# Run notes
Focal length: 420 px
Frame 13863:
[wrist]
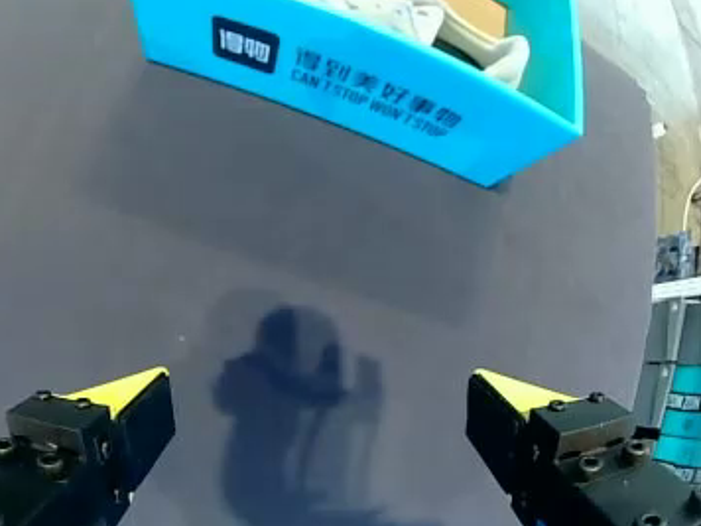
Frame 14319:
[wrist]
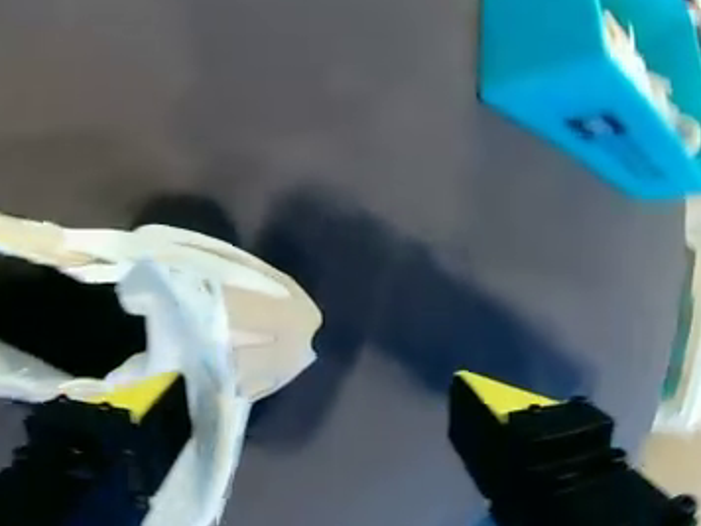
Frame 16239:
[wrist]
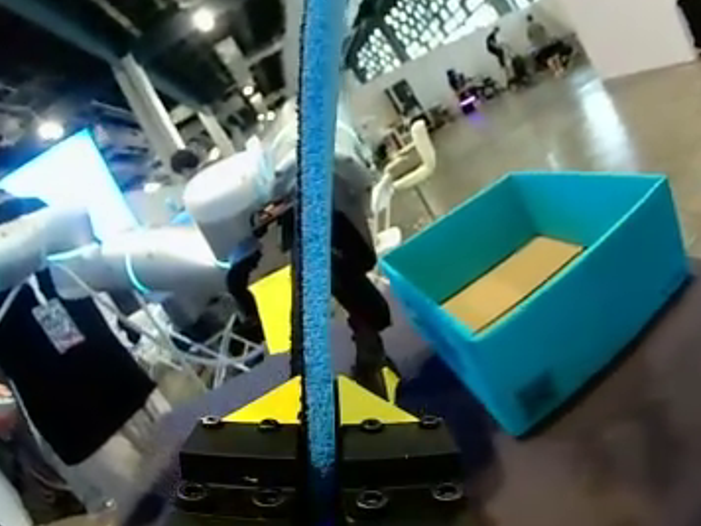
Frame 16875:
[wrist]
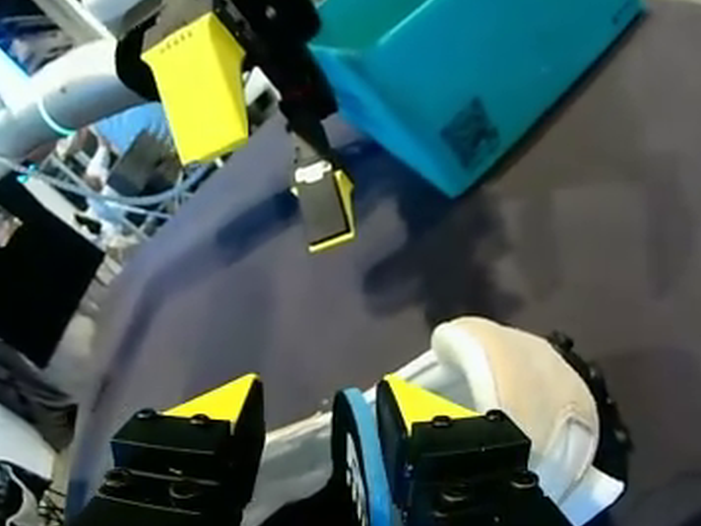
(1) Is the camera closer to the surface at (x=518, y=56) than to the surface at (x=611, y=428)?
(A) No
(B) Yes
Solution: (A) No
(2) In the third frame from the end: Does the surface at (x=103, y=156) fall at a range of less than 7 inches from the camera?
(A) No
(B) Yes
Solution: (A) No
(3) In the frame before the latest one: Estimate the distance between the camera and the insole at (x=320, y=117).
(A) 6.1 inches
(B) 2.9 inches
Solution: (B) 2.9 inches
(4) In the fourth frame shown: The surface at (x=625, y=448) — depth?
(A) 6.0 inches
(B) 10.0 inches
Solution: (A) 6.0 inches
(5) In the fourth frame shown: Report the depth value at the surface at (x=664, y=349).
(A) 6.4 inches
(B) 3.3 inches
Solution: (A) 6.4 inches
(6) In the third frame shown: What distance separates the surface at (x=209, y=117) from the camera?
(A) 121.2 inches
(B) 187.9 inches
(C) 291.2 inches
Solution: (C) 291.2 inches
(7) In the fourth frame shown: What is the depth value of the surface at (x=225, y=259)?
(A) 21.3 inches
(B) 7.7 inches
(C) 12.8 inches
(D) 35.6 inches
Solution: (A) 21.3 inches
